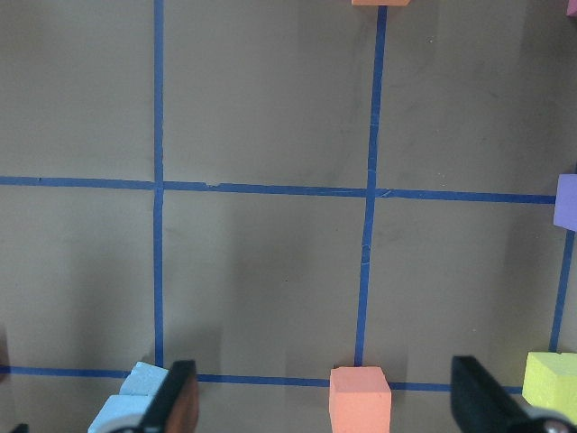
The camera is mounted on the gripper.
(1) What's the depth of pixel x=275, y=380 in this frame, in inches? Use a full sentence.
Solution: The range from the camera to pixel x=275, y=380 is 20.6 inches.
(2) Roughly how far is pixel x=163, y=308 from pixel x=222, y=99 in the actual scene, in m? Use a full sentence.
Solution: A string stretched from pixel x=163, y=308 to pixel x=222, y=99 would measure 0.258 metres.
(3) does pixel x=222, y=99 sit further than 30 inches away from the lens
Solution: No.
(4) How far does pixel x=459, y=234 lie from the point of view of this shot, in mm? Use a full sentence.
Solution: Seen from the camera, pixel x=459, y=234 lies at a depth of 490 millimetres.
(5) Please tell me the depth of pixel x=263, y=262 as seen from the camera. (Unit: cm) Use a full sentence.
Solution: From the viewpoint of this photo, pixel x=263, y=262 is 49.8 centimetres away.
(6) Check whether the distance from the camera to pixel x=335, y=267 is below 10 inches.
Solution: No.
